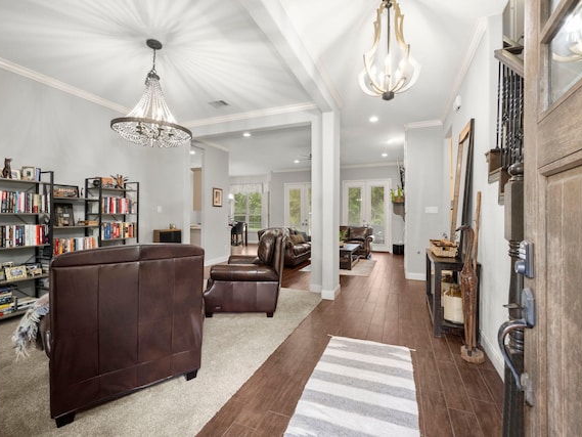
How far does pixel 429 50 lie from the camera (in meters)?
2.70

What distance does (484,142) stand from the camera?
2259 millimetres

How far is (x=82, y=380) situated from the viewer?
1.47m

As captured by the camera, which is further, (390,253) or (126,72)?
(390,253)

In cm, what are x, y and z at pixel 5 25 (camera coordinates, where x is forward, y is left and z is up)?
(255, 258, 175)

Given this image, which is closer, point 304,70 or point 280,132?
point 304,70

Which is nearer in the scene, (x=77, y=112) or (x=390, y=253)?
(x=77, y=112)

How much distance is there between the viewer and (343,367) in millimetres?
1991

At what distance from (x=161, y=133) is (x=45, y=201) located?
1.62 m

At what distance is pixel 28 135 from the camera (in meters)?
3.34

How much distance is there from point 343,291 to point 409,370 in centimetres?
213

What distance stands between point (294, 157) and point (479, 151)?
581cm

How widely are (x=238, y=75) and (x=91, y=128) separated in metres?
2.37

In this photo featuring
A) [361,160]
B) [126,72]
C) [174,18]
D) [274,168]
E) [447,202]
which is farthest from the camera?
[274,168]

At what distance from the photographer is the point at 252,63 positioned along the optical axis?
301cm

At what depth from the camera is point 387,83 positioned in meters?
2.16

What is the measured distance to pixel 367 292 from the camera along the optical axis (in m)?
3.98

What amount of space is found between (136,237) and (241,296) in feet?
7.86

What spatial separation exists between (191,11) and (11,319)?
3603 millimetres

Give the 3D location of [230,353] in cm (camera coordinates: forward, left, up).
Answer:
(220, 48, -107)

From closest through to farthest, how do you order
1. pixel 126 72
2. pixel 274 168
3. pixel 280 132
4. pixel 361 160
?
pixel 126 72 → pixel 280 132 → pixel 361 160 → pixel 274 168

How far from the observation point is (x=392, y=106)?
4.06 metres

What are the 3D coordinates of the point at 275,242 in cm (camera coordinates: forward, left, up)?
(307, 17, -26)
